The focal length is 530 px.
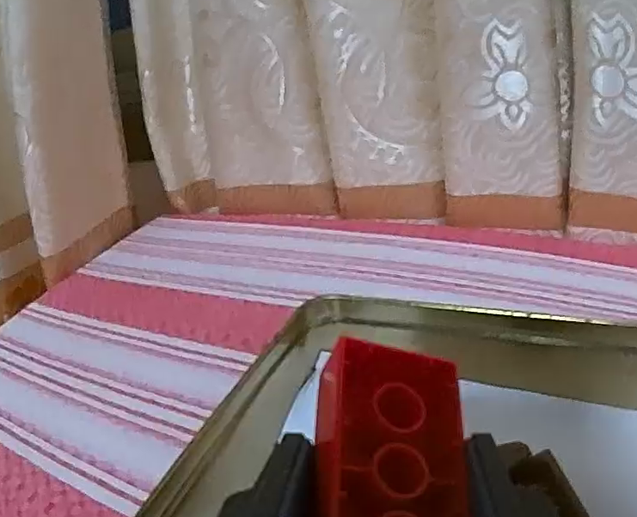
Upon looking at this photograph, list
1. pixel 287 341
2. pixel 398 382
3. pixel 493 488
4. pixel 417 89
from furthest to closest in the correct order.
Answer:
pixel 417 89 > pixel 287 341 > pixel 398 382 > pixel 493 488

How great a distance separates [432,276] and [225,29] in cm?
26.7

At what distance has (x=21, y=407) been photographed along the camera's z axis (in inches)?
10.51

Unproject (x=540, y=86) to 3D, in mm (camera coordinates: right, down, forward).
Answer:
(153, -127, 337)

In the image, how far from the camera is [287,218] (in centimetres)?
47.5

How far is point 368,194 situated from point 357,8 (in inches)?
6.16

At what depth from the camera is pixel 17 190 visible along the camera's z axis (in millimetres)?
550

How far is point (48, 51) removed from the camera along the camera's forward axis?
375mm

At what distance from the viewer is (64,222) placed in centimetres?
42.5

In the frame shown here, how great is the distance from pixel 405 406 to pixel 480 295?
0.222m

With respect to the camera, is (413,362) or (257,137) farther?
(257,137)

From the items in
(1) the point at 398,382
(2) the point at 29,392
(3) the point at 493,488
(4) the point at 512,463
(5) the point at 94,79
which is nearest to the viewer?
(3) the point at 493,488

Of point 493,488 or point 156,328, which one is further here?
point 156,328

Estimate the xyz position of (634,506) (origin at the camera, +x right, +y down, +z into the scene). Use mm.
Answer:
(114, 89, 150)

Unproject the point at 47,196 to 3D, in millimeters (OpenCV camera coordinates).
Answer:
(-231, -57, 404)

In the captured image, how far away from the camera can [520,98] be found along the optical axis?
0.348 metres

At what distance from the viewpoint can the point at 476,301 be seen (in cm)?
31.6

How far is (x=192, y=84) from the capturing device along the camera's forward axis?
45.9cm

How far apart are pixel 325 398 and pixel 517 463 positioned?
9.1cm

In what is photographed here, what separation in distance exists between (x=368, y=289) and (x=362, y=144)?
139 millimetres

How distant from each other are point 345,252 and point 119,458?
231 millimetres

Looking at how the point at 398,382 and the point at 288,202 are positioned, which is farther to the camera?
the point at 288,202

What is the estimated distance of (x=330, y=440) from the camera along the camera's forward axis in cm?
10.6
